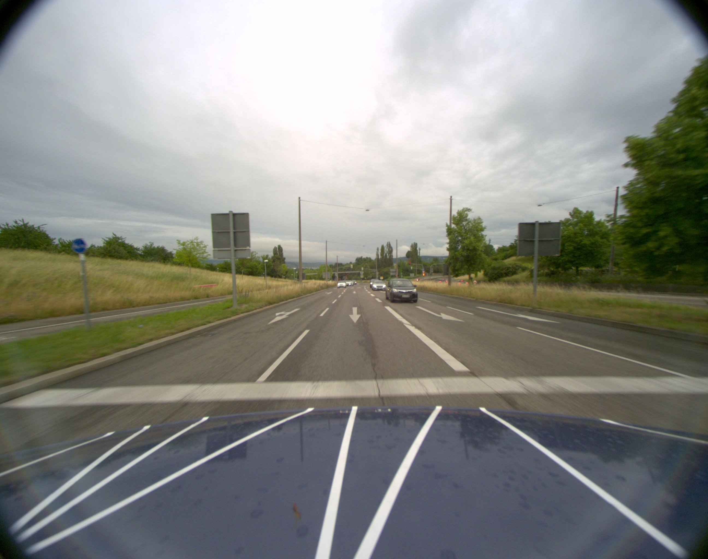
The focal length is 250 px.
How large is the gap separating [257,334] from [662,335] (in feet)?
38.0

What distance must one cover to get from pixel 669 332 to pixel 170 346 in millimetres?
13687

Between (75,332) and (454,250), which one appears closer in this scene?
(75,332)

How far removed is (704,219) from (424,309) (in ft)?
31.3

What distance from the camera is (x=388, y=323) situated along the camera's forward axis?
30.6 feet

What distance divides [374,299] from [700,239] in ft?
51.4

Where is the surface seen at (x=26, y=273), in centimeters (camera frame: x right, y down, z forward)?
(-1655, -43, 1251)

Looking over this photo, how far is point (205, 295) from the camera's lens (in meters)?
19.8

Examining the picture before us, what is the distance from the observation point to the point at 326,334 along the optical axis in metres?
7.59

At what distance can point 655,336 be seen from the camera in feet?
22.6

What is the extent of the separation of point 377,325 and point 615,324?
8028 millimetres

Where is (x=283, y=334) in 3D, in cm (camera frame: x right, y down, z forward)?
(-222, 161, 769)

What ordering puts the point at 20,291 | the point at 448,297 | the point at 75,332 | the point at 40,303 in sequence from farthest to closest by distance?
the point at 448,297, the point at 20,291, the point at 40,303, the point at 75,332

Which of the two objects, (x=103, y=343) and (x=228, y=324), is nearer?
(x=103, y=343)

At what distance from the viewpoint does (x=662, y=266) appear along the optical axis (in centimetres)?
817

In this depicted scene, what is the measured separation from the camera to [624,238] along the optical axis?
834 cm

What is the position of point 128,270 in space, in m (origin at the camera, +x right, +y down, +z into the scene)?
(-20.53, -1.05, 22.46)

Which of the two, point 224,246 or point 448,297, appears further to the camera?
point 448,297

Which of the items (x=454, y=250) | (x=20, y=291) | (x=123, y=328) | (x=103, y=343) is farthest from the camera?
(x=454, y=250)

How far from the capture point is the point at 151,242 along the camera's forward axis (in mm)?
71917

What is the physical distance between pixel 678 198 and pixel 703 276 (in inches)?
91.7

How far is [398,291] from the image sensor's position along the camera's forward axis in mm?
16766

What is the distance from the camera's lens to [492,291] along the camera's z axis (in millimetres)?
17238
